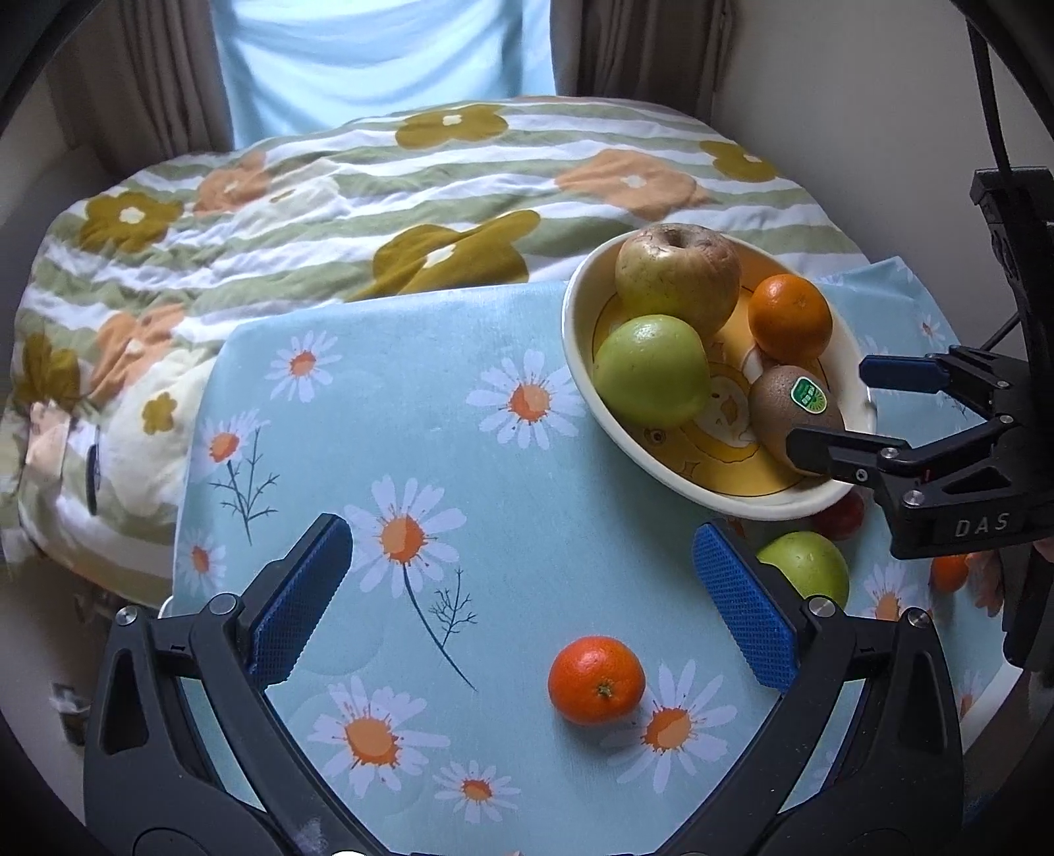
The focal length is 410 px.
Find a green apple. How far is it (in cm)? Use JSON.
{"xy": [649, 369], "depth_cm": 16.6}
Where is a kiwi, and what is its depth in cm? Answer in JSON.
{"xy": [788, 396], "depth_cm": 17.2}
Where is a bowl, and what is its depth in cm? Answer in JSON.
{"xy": [711, 459], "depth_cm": 19.2}
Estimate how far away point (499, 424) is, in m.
0.21
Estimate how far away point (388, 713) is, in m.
0.13
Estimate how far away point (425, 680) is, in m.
0.14
